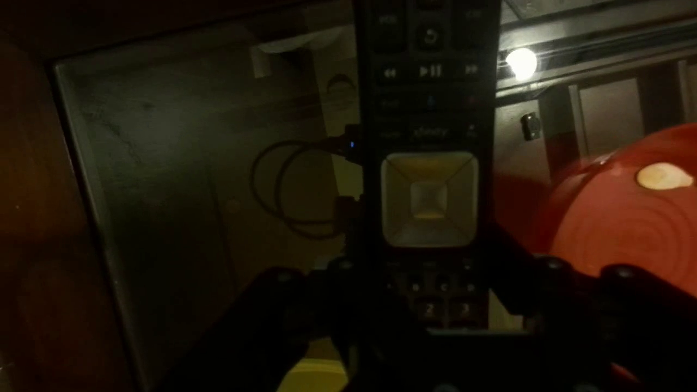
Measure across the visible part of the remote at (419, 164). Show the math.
True span ~ 4.5 cm
Opposite edges: (363, 164), (491, 164)
Apparent span = 491 - 363 = 128 px
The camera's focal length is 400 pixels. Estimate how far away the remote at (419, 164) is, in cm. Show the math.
Distance from the camera = focal length * true span / apparent span = 400 * 4.5 / 128 = 14.1 cm
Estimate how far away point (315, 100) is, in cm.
27.9
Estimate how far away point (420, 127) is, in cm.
13.7
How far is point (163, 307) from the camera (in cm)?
31.4
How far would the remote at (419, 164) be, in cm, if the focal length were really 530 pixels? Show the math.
Distance from the camera = focal length * true span / apparent span = 530 * 4.5 / 128 = 18.6 cm
